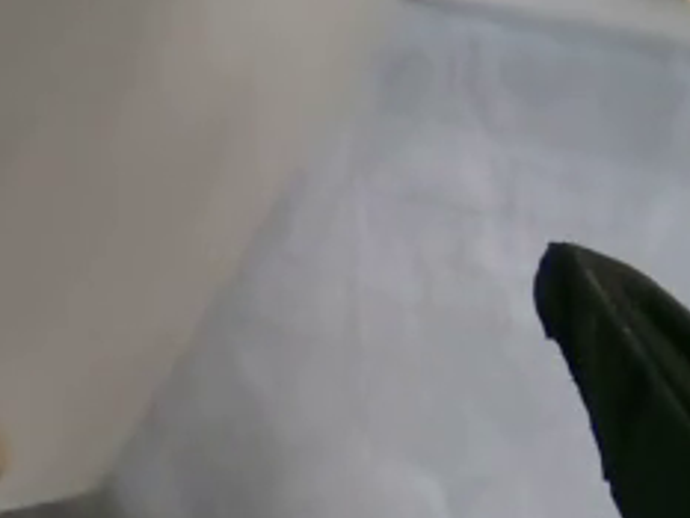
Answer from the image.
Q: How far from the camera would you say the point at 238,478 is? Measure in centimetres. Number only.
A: 73.7
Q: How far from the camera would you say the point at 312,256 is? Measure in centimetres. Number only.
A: 78.3
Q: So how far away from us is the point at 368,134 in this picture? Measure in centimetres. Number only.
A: 81.3
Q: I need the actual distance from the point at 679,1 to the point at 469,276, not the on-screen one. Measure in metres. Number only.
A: 0.256
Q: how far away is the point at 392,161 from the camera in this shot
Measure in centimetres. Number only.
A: 81.1
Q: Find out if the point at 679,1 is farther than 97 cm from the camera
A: No.
